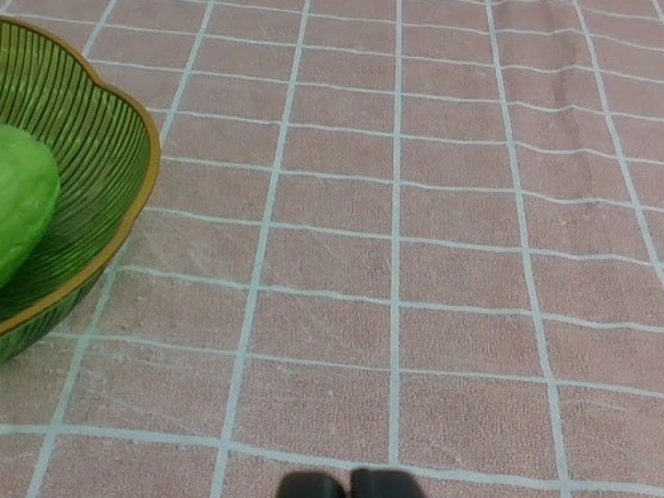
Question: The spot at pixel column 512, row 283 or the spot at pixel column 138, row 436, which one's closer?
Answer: The spot at pixel column 138, row 436.

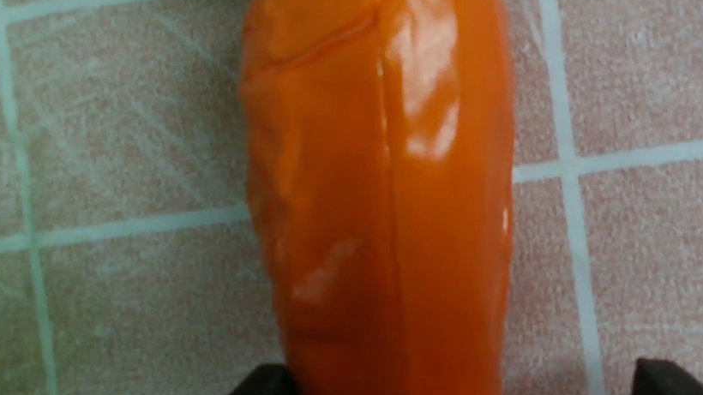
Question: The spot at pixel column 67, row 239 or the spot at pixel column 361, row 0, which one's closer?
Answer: The spot at pixel column 361, row 0.

